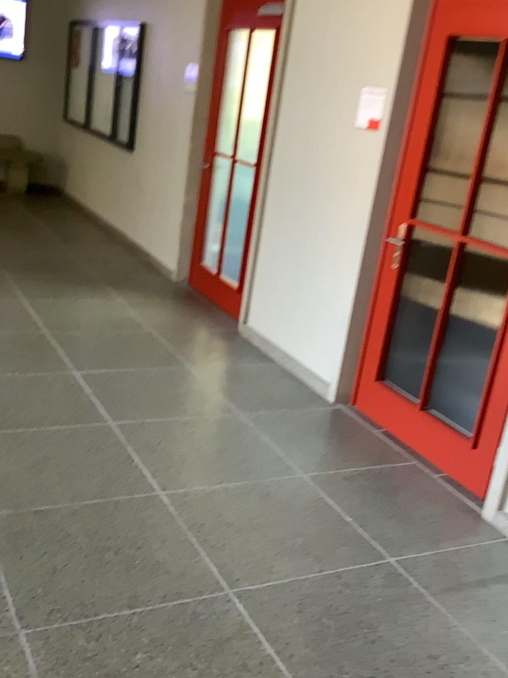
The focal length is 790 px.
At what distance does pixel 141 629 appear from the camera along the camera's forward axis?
7.85 feet

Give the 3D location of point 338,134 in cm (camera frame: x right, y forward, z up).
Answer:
(48, 449, 116)

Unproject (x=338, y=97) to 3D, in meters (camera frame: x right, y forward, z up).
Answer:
(0.48, 4.48, 1.37)

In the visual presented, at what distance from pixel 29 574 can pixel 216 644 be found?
2.16 ft

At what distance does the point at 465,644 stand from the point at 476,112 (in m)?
2.45

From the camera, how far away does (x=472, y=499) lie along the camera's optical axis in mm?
3523

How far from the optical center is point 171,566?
272 centimetres

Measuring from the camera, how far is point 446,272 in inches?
148

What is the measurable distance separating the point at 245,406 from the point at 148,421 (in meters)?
0.58

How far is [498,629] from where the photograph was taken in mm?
2640

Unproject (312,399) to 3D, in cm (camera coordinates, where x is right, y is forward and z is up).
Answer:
(33, 442, -34)

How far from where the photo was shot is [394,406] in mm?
4149

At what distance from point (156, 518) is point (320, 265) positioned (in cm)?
214

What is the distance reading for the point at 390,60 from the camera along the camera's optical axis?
3.99 metres

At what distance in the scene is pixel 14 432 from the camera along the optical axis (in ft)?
11.4

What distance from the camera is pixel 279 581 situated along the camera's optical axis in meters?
2.73

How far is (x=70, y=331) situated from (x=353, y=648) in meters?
2.92
